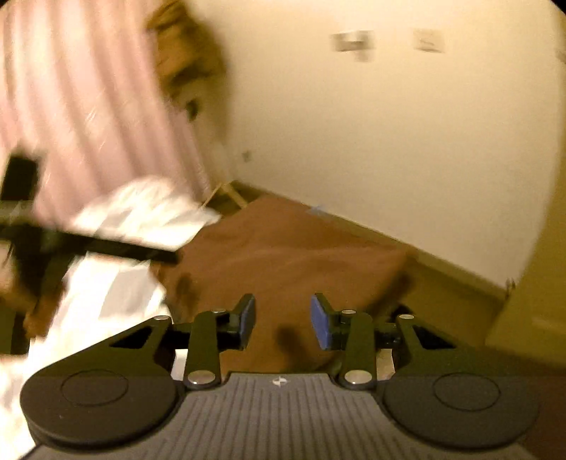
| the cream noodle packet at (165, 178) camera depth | No cream noodle packet visible |
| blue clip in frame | No |
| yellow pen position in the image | Yellow pen not found |
